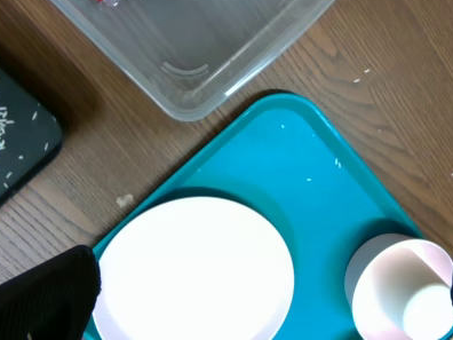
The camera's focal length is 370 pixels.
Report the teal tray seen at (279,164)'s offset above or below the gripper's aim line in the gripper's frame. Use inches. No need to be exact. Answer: Move 5 inches down.
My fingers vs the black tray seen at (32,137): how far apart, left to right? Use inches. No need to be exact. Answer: Approximately 8 inches left.
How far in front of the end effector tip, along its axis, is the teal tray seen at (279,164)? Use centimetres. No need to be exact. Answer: 25 centimetres more.
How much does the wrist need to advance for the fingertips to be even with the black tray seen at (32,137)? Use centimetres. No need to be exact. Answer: About 21 centimetres.
